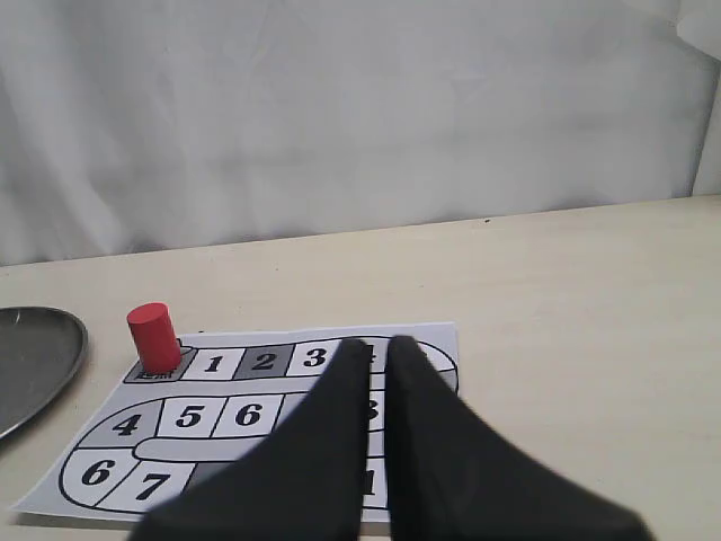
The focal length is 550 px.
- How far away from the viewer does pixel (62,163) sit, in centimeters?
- about 69.5cm
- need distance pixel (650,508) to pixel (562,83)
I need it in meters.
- about 0.500m
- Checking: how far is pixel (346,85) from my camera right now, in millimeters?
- about 662mm
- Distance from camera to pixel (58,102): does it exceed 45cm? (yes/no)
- yes
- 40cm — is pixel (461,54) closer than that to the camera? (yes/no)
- no
